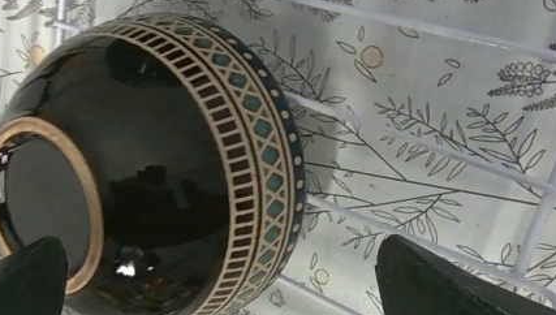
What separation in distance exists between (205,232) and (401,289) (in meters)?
0.053

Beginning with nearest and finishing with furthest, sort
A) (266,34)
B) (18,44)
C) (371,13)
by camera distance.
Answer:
1. (371,13)
2. (266,34)
3. (18,44)

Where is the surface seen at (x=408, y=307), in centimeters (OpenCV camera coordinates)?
(2.9, 3.4, 12.8)

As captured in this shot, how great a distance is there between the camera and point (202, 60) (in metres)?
0.159

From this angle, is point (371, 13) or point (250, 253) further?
point (371, 13)

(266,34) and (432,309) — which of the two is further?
(266,34)

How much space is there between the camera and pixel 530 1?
0.168 m

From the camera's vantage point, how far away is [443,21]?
0.180m

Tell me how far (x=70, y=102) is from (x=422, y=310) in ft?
0.334

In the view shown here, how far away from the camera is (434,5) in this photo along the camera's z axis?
180mm

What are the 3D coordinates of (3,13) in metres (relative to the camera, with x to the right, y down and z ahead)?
(-0.141, -0.074, 0.277)

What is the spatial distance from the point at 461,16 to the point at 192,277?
0.112m

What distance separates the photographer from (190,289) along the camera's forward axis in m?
0.157

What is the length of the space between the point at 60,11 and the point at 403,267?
0.204 meters

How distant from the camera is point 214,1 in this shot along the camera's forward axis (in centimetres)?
21.7

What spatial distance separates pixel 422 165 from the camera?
0.191 m

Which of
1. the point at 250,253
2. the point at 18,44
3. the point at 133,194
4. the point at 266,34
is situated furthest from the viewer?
the point at 18,44

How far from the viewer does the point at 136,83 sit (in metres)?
0.149

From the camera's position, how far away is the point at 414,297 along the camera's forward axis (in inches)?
4.83

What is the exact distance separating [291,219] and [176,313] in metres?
0.045

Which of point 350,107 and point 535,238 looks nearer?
point 535,238

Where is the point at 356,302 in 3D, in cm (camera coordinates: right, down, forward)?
(2.8, 5.4, 21.1)

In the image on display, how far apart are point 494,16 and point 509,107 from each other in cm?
2.7
